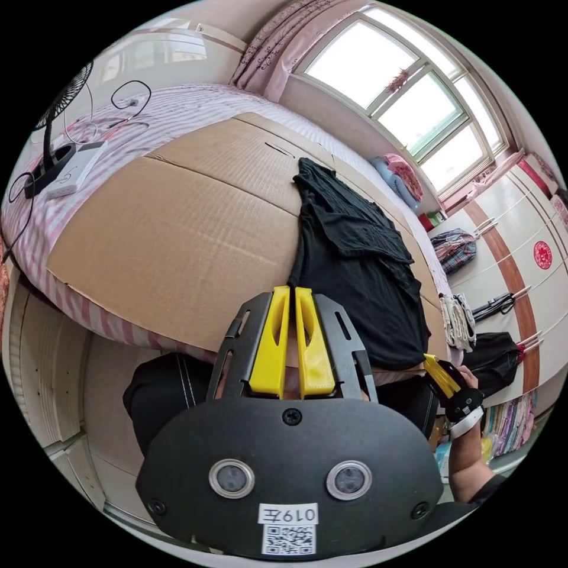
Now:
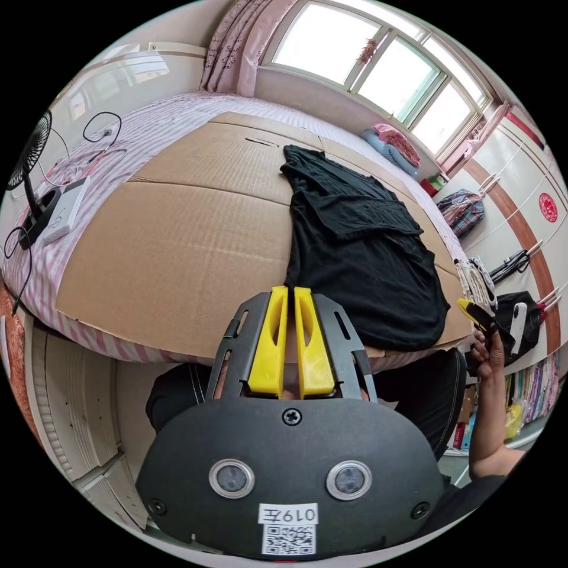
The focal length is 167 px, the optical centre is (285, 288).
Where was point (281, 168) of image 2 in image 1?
[294, 178]
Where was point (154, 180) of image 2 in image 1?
[172, 162]
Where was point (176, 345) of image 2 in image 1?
[169, 330]
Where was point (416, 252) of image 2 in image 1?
[404, 279]
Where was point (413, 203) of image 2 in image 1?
[408, 234]
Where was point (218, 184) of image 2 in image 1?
[234, 181]
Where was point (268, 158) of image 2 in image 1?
[284, 166]
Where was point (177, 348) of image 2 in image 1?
[169, 333]
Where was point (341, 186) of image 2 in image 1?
[346, 206]
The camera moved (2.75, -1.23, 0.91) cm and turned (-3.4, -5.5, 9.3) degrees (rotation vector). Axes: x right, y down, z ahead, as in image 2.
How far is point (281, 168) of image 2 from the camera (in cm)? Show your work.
Same point in image 1: (294, 178)
Lens distortion: too large to triangulate
Depth by eye: about 45.4 cm
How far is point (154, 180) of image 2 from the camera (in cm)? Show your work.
Same point in image 1: (172, 162)
Lens distortion: too large to triangulate
Depth by eye: about 30.0 cm
